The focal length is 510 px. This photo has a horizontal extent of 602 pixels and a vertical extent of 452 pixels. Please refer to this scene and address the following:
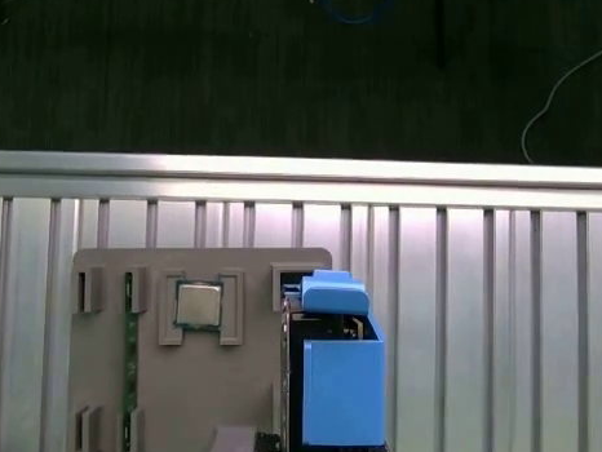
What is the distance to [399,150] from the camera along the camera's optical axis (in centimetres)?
126.4

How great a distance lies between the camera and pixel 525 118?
1288mm

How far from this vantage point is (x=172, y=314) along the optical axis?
39.4 centimetres

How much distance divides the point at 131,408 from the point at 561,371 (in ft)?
1.133

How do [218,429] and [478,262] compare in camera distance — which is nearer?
[218,429]

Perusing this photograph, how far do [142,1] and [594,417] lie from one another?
127.7cm

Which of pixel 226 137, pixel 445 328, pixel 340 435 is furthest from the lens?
pixel 226 137

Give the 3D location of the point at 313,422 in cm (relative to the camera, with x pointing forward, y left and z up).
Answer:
(12.0, -0.3, -4.7)

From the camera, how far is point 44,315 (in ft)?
1.322

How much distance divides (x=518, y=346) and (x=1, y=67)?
1330 mm

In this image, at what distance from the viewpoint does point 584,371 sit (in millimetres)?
419

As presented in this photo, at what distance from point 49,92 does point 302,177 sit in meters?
1.066

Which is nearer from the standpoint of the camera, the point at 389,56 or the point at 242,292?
the point at 242,292

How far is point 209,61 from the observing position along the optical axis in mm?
1259

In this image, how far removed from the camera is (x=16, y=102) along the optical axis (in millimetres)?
1241

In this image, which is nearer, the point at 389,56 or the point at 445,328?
the point at 445,328

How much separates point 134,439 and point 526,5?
1377 millimetres

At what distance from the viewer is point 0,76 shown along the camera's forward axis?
124.5 centimetres

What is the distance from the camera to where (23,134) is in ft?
4.056

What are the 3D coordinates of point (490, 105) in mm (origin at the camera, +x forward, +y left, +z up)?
(1286, -472, 301)

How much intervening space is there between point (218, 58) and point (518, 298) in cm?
103.5

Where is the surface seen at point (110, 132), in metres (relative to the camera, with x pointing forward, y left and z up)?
(1.240, 0.465, 0.228)

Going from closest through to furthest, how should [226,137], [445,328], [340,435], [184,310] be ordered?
[340,435], [184,310], [445,328], [226,137]
